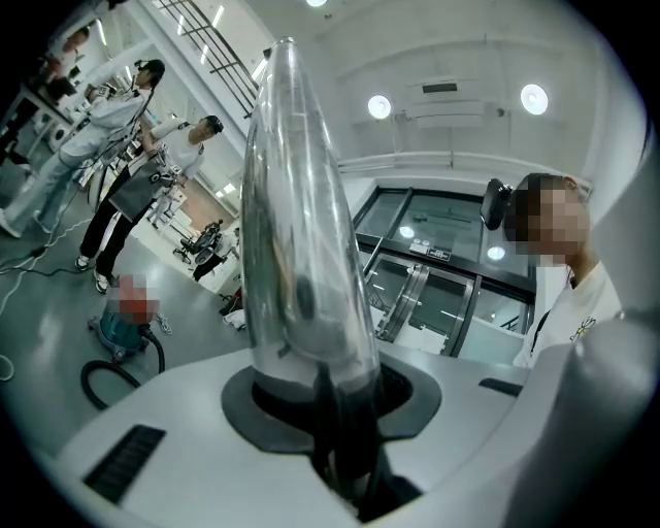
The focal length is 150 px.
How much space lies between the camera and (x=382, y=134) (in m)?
3.553

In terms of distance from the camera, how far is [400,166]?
344.2 centimetres

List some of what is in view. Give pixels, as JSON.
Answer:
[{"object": "teal vacuum", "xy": [122, 333]}, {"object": "shiny metal vacuum tube", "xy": [300, 228]}]

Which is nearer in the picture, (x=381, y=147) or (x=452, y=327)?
(x=452, y=327)

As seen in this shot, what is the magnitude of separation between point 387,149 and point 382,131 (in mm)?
536

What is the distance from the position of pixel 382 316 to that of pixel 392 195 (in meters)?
3.205

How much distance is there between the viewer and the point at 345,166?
14.543ft

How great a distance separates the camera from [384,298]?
2.340m

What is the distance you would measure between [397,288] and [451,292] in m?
0.799

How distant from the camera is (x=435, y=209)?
2.962m

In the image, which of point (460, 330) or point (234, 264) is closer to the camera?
point (460, 330)

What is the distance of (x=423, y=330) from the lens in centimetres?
180.2

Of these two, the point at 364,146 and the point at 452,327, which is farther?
the point at 364,146

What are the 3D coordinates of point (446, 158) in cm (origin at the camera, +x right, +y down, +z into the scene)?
(252.5, -220.7, 253.6)

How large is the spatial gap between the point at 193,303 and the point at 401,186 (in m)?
5.027

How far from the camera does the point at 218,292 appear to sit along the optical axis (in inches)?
129.40

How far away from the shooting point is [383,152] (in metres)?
3.992

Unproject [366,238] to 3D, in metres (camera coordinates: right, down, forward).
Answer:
(0.780, -0.452, 3.136)
